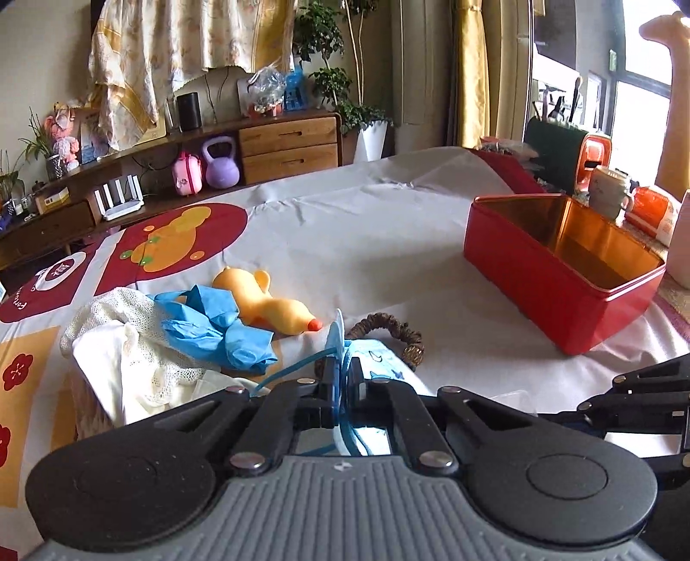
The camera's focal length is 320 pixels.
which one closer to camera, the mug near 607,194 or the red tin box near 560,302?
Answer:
the red tin box
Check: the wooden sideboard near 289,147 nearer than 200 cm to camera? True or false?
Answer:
true
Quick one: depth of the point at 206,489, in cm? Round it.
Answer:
approximately 5 cm
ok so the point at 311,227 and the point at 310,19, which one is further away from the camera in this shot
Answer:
the point at 310,19
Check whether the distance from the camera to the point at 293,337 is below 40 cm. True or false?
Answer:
true
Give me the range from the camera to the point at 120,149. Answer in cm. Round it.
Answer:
approximately 128 cm
